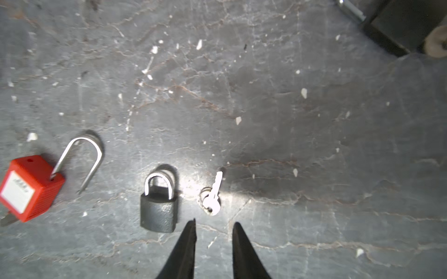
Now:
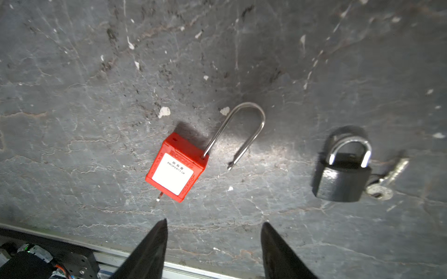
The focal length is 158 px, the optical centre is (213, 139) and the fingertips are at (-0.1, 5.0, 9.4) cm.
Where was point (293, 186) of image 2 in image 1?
[133, 215]
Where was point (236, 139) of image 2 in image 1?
[85, 166]
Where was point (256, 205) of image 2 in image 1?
[107, 234]
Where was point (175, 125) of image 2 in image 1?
[39, 149]
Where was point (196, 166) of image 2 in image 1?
[36, 185]
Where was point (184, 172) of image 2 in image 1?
[27, 190]
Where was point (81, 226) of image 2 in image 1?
out of view
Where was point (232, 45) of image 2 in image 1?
[77, 94]
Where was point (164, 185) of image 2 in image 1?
[11, 203]
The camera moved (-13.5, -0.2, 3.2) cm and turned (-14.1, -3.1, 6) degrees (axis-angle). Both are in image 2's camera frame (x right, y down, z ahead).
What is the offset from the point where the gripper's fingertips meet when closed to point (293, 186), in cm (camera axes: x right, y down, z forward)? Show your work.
Same point in image 1: (133, 215)
Lens distortion: small
Without the rotation = (133, 215) rotated by (14.1, 3.1, -6) degrees = (155, 177)
Parallax in x = 155 − 293 = -138 px
Pixels from centre = 155 − 213 = -58 px
Depth = (focal length × move right − pixels from centre × move ahead) / parallax = (158 × (-13.5) − (-58) × 3.2) / (-138) = (-2133 − (-185.6)) / (-138) = -1947.4 / (-138) = 14.1 cm
Right of the camera ≈ 7.2 cm
Down from the camera ≈ 4.0 cm
From the fingertips = (right, down, depth) − fingertips = (7.2, 4.0, 14.1) − (-0.1, 5.0, 9.4) = (7.3, -1.0, 4.7) cm
Would the fingertips close on that exact spot? no
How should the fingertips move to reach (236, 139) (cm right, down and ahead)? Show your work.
Same point in image 1: (85, 166)
Lens distortion: small
Without the rotation = (85, 166) rotated by (14.1, 3.1, -6) degrees = (102, 139)
Parallax in x = 102 − 236 = -134 px
Pixels from centre = 102 − 213 = -111 px
Depth = (focal length × move right − pixels from centre × move ahead) / parallax = (158 × (-13.5) − (-111) × 3.2) / (-134) = (-2133 − (-355.2)) / (-134) = -1777.8 / (-134) = 13.3 cm
Right of the camera = (x − centre x) × depth / focal length = (236 − 213) × 13.3 / 158 = 1.9 cm
Down from the camera = (y − centre y) × depth / focal length = (139 − 139) × 13.3 / 158 = 0.0 cm
From the fingertips = (right, down, depth) − fingertips = (1.9, 0.0, 13.3) − (-0.1, 5.0, 9.4) = (2.0, -5.0, 3.9) cm
Would the fingertips close on that exact spot? no
